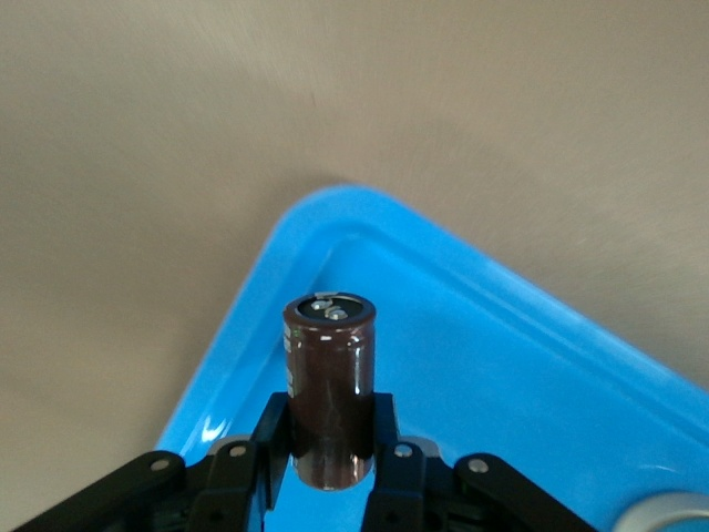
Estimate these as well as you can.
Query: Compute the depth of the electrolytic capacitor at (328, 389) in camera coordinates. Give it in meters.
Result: 0.132 m from the camera.
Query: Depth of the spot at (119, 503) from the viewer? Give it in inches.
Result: 3.7 in from the camera.
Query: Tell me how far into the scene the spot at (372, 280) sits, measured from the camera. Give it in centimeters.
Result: It's 20.9 cm away.
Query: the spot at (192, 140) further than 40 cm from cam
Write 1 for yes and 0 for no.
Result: 0
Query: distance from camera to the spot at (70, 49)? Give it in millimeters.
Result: Roughly 202 mm from the viewpoint.
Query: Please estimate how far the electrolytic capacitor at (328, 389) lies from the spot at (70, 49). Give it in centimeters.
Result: Approximately 20.3 cm.
